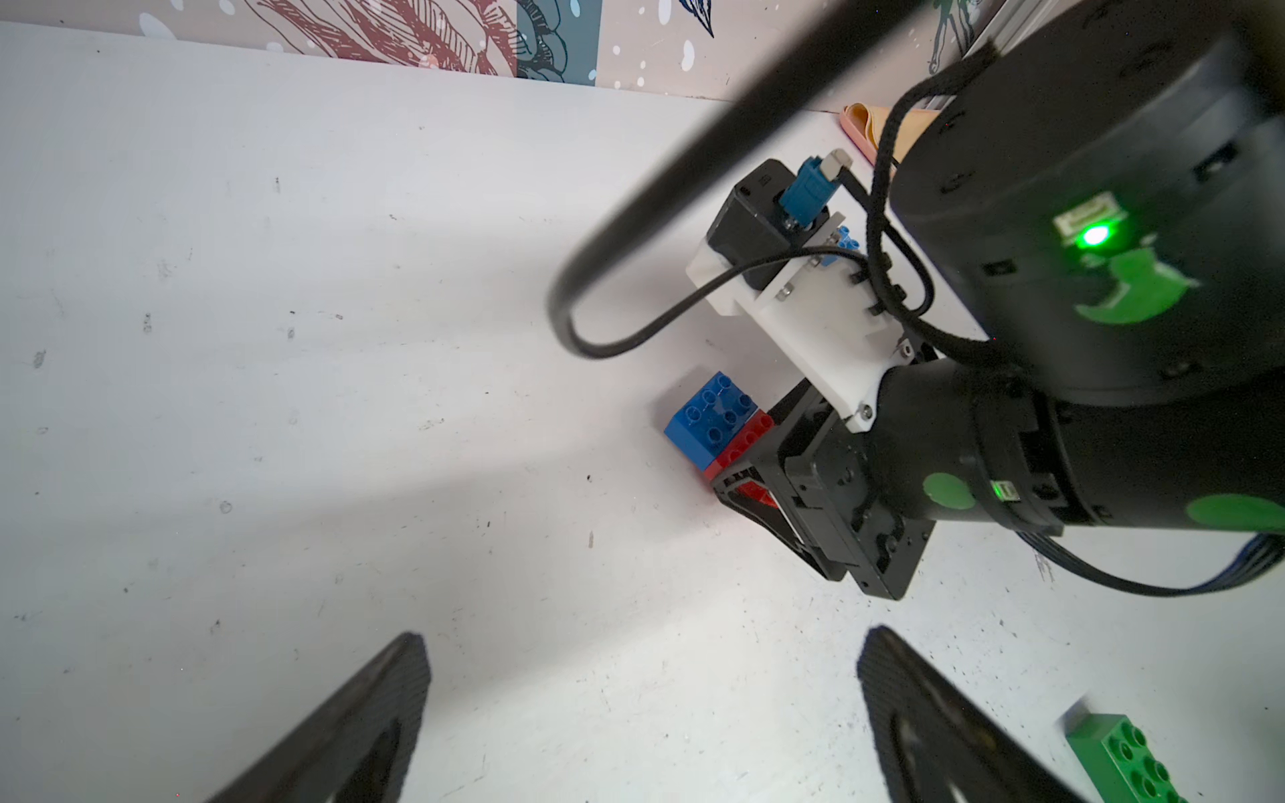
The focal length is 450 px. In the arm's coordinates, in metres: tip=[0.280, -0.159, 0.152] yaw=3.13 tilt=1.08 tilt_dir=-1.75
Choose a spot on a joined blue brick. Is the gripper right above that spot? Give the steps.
Joined blue brick: at (703, 427)
Spot straight below the gripper: (551, 683)
Error right in the image ≈ 0.073 m
Error up in the image ≈ 0.121 m
Image right, in the arm's axes = (cos(yaw), sin(yaw)) = (cos(3.13), sin(3.13)) = (-1.000, 0.012)
Image up, in the arm's axes = (-sin(yaw), cos(yaw)) = (-0.012, -1.000)
Move = error right × image right + error up × image up = 0.073 × (-1.000, 0.012) + 0.121 × (-0.012, -1.000) = (-0.074, -0.120) m
Goal = tip + move = (0.280, -0.159) + (-0.074, -0.120) = (0.206, -0.279) m
Distance to move = √((-0.074)² + (-0.120)²) = 0.141 m
Lined up (within 0.02 m)? 0.141 ≥ 0.02, so no
